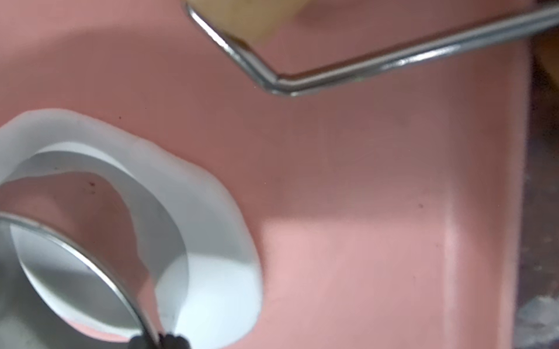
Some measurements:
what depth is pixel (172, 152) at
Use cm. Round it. 12 cm
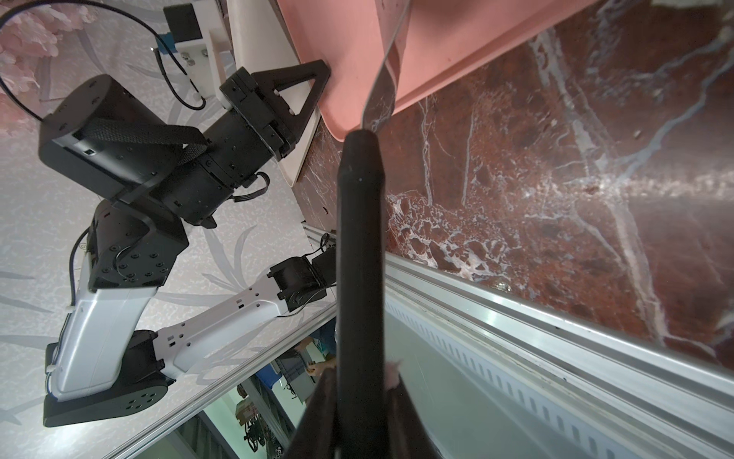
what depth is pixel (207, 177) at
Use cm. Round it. 25 cm
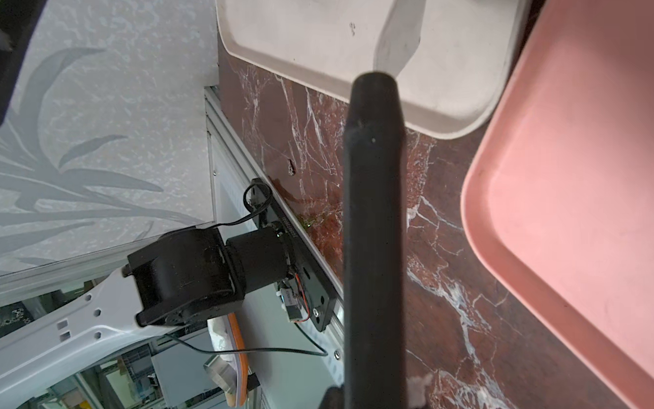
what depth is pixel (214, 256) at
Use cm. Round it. 36 cm
